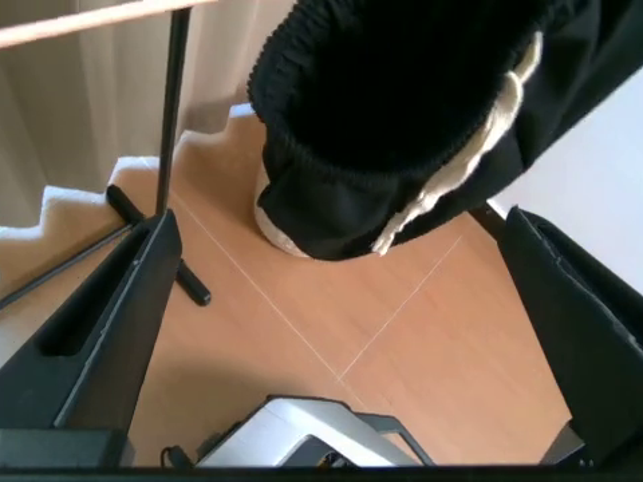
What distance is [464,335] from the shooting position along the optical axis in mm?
1402

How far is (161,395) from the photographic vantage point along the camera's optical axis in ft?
3.39

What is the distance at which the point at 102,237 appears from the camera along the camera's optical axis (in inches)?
45.98

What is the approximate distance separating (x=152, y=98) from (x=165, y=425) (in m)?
0.77

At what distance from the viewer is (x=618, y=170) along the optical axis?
1.21 meters

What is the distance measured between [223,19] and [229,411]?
920mm

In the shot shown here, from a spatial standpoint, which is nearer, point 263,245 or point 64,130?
point 64,130

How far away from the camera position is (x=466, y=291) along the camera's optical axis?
1490 mm

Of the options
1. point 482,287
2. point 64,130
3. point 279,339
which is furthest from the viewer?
point 482,287

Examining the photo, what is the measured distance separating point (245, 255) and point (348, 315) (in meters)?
0.35

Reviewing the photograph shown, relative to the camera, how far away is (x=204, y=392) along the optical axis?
41.99 inches

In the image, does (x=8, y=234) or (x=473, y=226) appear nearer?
(x=8, y=234)

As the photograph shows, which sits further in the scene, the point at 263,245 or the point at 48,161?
the point at 263,245

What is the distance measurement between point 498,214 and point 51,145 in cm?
137.5

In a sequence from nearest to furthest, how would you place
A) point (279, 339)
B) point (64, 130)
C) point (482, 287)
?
point (64, 130), point (279, 339), point (482, 287)

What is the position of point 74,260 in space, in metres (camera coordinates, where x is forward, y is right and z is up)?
(1.102, -0.639, -0.050)

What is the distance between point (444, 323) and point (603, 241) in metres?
0.54

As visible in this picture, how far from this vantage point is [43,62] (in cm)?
74.5

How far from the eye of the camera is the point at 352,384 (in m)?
1.20

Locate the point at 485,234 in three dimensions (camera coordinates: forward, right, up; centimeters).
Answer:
(164.3, 61.0, 2.3)

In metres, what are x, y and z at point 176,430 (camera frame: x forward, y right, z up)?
(1.008, -0.342, -0.445)

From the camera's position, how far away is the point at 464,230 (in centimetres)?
161.6

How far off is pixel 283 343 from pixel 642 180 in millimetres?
1060
